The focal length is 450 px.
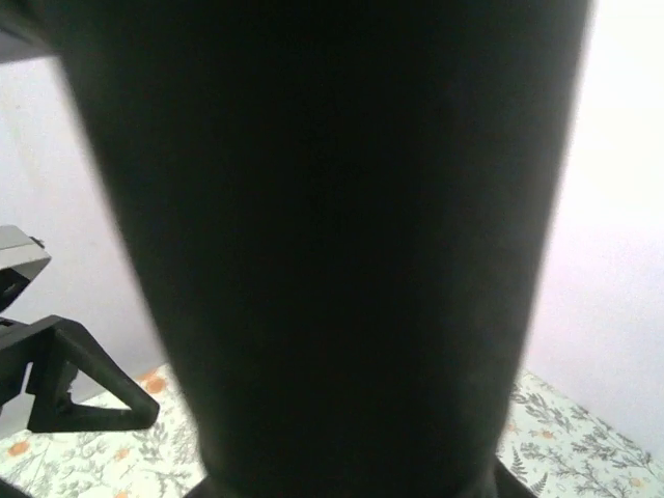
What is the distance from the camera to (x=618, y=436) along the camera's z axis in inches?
20.11

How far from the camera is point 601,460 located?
48.8cm

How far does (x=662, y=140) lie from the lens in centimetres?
37.7

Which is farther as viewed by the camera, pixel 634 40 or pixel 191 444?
pixel 191 444

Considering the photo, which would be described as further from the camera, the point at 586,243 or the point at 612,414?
the point at 612,414

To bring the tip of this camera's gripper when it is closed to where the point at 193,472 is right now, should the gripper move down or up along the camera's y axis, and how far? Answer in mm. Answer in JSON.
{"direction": "down", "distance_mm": 223}

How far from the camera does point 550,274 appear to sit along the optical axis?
0.52m

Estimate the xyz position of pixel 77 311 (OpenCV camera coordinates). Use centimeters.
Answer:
(-34.1, 8.4, 61.1)

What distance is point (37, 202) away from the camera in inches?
21.13

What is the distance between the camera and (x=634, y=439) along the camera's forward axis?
19.80 inches

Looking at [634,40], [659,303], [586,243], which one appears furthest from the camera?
[586,243]

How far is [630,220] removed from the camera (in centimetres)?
42.3

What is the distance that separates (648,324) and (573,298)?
0.271 ft

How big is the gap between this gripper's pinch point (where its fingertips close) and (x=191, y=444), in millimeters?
527

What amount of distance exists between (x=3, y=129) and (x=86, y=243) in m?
0.16

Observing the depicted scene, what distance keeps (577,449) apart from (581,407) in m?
0.07

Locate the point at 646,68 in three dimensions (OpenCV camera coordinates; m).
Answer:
(0.272, -0.156, 0.370)

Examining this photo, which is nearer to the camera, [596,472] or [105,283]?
[596,472]

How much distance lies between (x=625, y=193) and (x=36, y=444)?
73.1cm

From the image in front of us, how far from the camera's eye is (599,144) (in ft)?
1.39

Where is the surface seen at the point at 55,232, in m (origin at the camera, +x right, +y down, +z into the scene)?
(-0.338, -0.020, 0.559)

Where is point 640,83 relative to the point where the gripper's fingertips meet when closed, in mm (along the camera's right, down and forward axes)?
(265, -181, 282)

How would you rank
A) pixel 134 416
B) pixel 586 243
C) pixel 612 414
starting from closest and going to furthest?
pixel 134 416
pixel 586 243
pixel 612 414

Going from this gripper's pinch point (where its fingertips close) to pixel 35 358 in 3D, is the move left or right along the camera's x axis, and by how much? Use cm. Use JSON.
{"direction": "left", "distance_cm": 17.7}

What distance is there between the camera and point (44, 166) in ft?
1.73

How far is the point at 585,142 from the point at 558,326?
9.10 inches

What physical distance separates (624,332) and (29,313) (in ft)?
2.33
